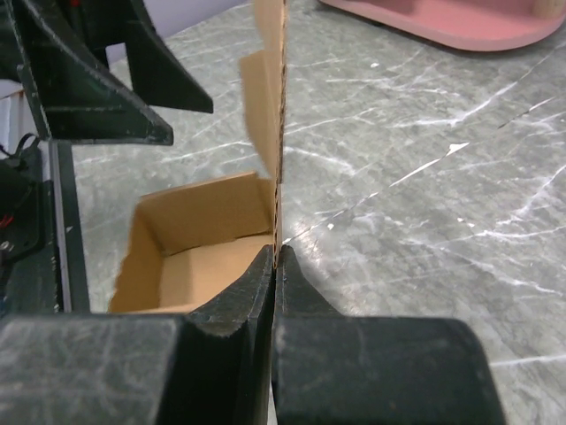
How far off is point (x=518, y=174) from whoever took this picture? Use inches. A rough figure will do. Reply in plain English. The range from the camera to point (x=518, y=174) is 13 inches.
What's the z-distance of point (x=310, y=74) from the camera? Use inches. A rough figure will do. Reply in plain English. The estimated depth of point (x=310, y=74) from the camera is 19 inches.
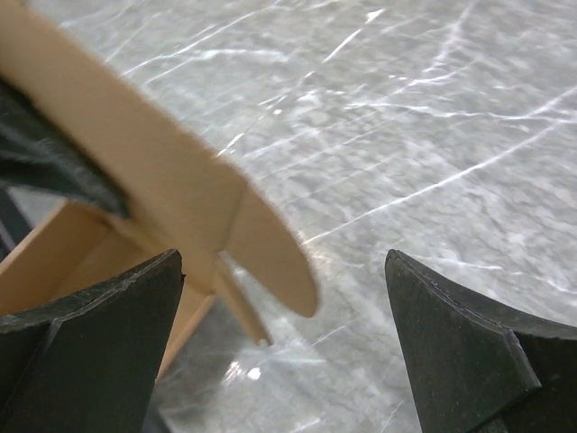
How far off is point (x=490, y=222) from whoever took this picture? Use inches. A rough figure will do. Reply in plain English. The range from the camera to point (x=490, y=222) is 11 inches.
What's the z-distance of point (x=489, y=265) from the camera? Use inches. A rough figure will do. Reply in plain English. The estimated depth of point (x=489, y=265) from the camera is 11 inches.
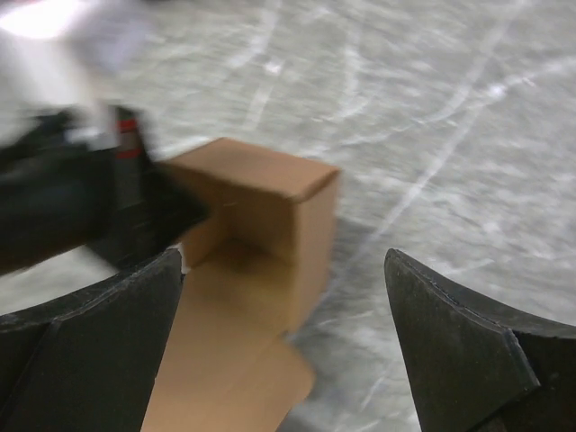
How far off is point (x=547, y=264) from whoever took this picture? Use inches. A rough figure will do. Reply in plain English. The range from the camera to point (x=547, y=264) is 11 inches.
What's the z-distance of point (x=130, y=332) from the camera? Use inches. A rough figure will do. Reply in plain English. The estimated depth of point (x=130, y=332) from the camera is 4 inches.
